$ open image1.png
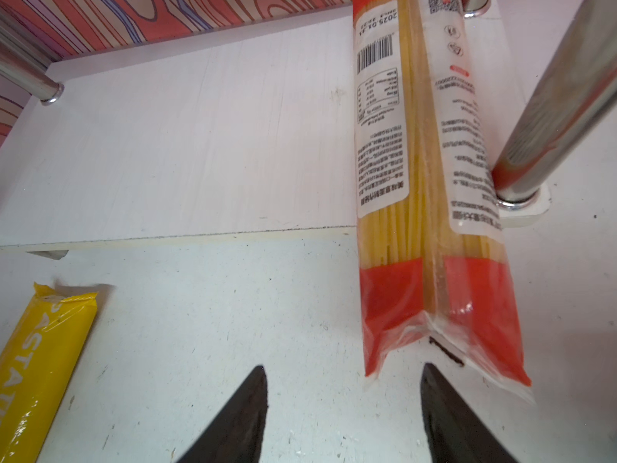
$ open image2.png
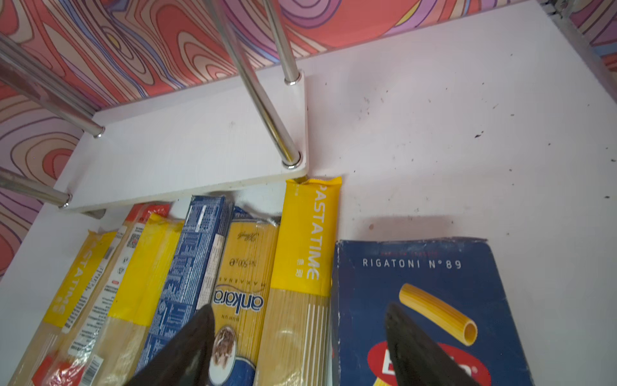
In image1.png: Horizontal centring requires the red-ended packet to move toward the left.
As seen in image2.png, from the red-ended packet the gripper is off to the right.
